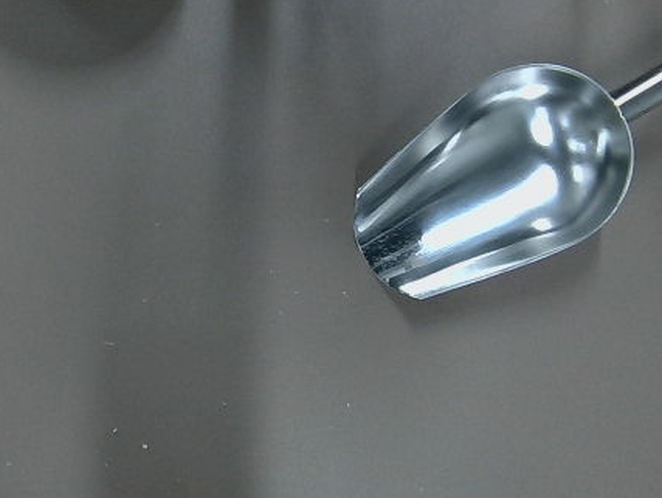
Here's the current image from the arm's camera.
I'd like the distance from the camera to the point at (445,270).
0.392 meters.
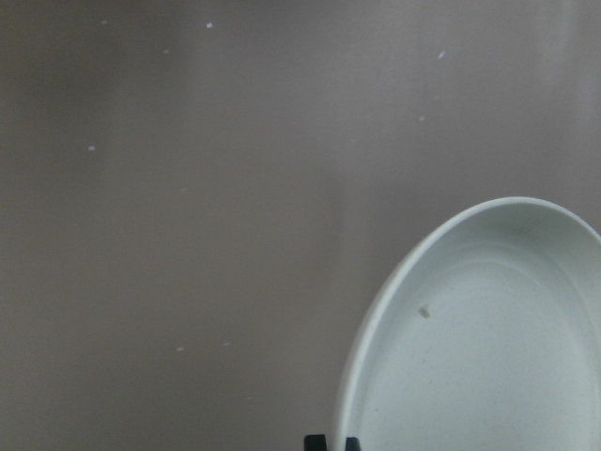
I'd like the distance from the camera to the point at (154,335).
0.255 meters.
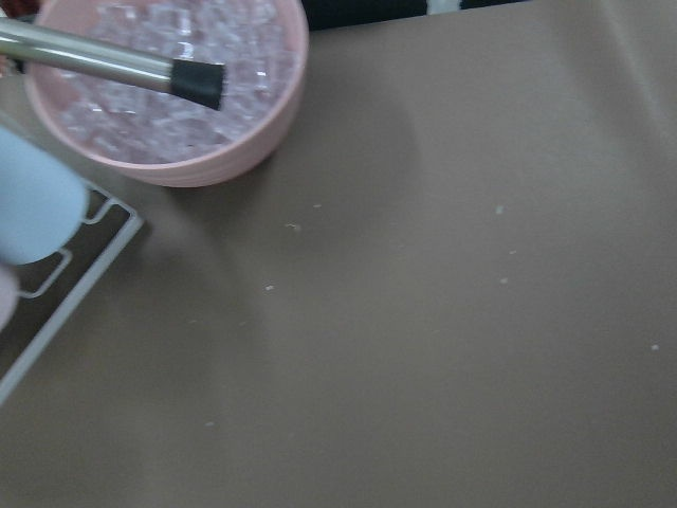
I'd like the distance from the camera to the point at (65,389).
0.369 meters.
